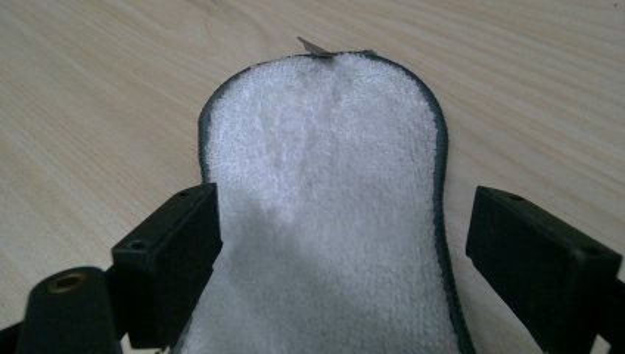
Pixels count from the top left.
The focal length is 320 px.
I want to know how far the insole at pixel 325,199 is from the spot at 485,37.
11.6 centimeters
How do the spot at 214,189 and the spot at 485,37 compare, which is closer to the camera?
The spot at 214,189
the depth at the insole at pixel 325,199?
10.7 centimeters
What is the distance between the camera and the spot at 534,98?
13.7 centimeters
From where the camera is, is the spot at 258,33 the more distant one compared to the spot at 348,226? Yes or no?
Yes
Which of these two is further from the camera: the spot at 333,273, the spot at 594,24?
The spot at 594,24
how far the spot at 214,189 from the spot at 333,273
4.8 centimeters
